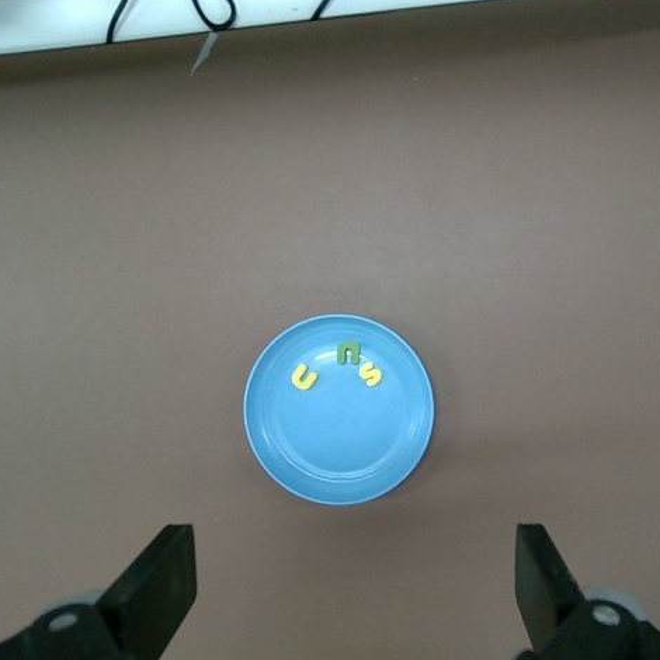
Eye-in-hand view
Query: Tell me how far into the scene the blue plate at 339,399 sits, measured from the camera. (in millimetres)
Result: 583 millimetres.
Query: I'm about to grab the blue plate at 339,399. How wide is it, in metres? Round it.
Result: Around 0.20 metres across.
